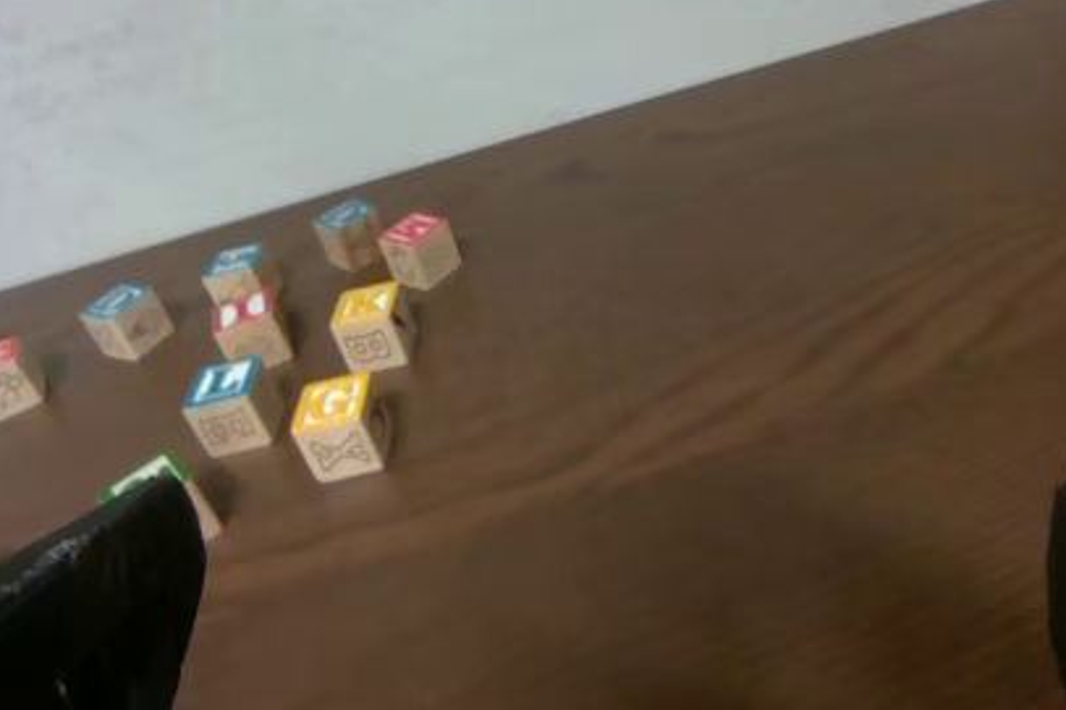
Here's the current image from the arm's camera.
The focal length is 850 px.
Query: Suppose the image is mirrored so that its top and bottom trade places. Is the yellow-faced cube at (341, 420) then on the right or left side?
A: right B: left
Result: B: left
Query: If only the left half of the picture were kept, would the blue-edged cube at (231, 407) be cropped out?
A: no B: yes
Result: A: no
